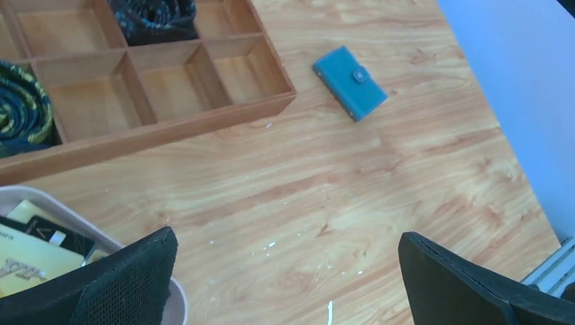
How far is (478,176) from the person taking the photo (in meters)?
0.671

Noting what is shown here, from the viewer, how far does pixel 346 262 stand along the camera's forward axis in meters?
0.470

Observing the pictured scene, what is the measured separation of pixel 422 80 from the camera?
2.280 ft

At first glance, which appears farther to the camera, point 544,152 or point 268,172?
point 544,152

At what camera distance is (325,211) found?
0.485 m

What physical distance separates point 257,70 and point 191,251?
9.74 inches

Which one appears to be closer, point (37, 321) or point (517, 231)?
point (37, 321)

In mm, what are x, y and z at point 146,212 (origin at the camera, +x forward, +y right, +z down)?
(379, -140, 50)

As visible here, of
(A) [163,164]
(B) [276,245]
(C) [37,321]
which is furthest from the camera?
(B) [276,245]

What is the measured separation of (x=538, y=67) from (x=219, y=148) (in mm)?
664

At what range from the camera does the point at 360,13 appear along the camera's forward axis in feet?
2.214

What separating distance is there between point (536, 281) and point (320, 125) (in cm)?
47.5

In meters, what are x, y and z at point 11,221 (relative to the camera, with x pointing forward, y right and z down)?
(0.304, -0.223, 0.048)

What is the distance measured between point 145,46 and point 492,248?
23.27 inches

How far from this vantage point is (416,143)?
620 mm

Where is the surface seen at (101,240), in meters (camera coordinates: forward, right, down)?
(0.321, -0.158, 0.066)

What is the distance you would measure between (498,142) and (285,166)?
49.3cm

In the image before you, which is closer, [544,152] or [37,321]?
[37,321]

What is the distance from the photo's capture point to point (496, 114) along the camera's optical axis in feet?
2.700

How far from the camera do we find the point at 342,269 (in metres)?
0.465

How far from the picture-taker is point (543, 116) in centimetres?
75.7

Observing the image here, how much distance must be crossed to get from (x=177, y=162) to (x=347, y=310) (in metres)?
0.261

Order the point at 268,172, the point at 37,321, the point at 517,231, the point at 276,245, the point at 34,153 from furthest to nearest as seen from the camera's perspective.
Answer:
the point at 517,231 → the point at 268,172 → the point at 276,245 → the point at 34,153 → the point at 37,321
